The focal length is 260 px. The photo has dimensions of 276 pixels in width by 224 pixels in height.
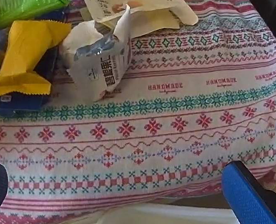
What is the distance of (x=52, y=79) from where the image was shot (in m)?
0.288

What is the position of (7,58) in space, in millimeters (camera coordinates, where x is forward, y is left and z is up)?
(213, 122, 48)

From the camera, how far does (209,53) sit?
0.320 m

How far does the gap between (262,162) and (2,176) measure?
25.2cm

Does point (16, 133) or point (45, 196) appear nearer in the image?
point (45, 196)

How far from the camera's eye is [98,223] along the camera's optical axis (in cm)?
26.5

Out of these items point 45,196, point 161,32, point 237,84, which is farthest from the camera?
point 161,32

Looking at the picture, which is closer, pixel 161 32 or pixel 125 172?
pixel 125 172

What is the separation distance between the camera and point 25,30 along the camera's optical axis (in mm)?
235

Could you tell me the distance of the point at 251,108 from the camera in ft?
0.916

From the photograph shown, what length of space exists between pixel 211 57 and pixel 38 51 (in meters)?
0.210

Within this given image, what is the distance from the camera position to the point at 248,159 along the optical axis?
0.254 meters

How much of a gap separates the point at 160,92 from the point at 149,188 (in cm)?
10.9

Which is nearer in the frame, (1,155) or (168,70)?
(1,155)

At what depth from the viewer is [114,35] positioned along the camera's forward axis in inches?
9.24

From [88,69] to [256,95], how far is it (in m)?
0.201

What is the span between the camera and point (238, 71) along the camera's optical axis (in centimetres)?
30.8

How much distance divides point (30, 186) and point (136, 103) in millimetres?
144

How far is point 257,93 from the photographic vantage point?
0.292m

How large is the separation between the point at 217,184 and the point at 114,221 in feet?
0.405

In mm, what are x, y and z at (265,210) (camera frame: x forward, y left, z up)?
(79, -46, -36)

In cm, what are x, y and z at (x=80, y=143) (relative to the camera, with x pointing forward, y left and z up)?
(25.9, 5.9, -3.3)

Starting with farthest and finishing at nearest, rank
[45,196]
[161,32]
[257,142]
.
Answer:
[161,32] → [257,142] → [45,196]
